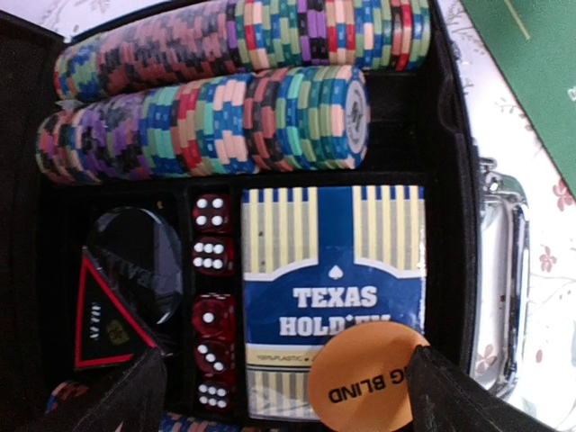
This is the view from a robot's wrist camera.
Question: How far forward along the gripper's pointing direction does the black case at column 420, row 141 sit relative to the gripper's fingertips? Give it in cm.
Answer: 5.7

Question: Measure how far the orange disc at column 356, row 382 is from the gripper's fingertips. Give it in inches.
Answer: 1.0

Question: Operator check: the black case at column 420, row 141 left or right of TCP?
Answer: right

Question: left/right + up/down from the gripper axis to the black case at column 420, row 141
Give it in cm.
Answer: 5.6 to the right, 6.3 up

